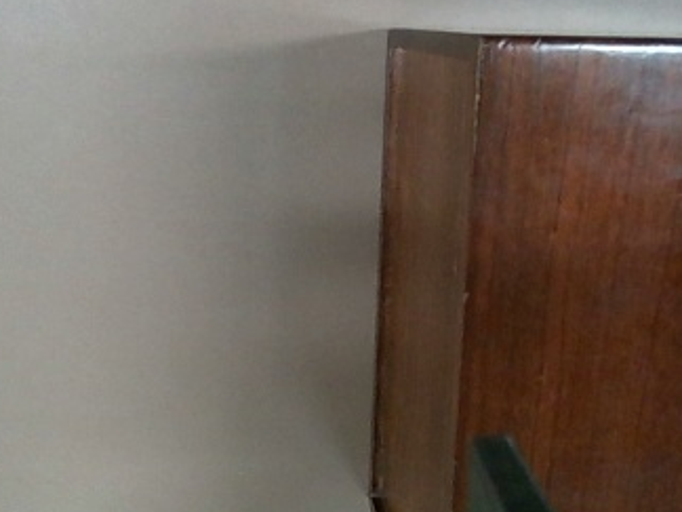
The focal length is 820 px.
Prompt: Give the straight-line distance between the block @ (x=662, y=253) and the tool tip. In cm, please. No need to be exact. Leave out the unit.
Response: 26

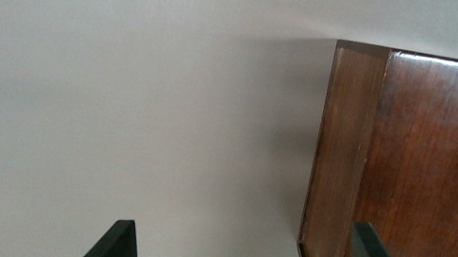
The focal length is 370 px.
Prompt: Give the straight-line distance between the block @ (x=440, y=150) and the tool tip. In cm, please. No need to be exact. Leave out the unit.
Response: 27

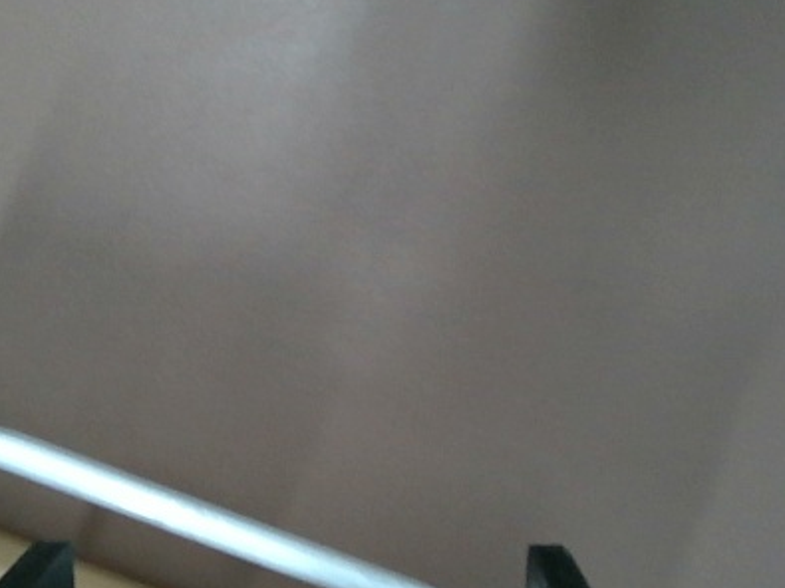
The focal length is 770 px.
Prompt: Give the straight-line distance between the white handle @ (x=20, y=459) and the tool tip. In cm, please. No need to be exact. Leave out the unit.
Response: 16

